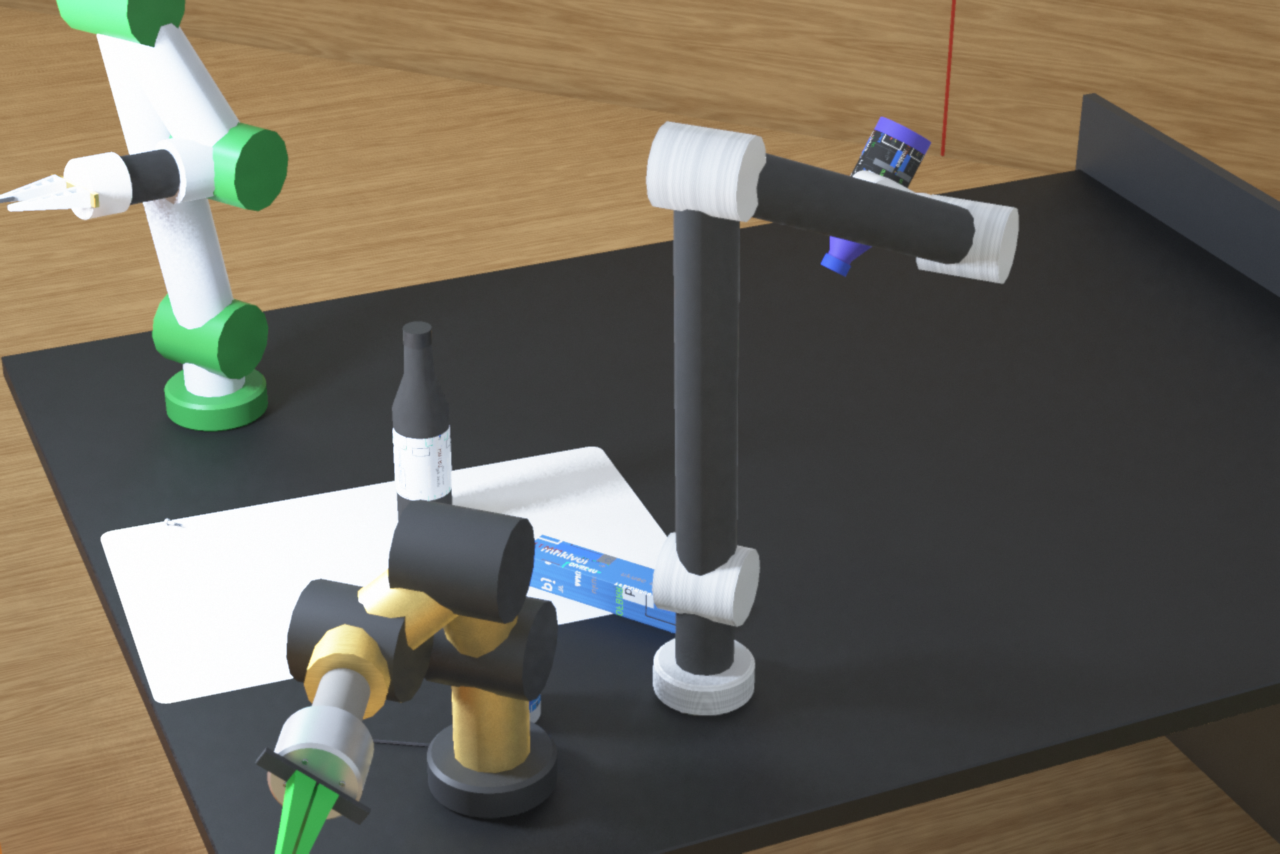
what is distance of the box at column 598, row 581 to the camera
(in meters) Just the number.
2.36
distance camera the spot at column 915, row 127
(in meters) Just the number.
5.51
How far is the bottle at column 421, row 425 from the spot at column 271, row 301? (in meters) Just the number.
2.42
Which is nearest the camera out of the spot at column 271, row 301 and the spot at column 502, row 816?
spot at column 502, row 816
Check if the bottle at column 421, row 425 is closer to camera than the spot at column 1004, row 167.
Yes.
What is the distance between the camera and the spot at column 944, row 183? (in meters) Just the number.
5.37
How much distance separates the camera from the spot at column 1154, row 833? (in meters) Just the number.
3.30
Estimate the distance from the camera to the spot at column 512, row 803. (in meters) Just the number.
2.07
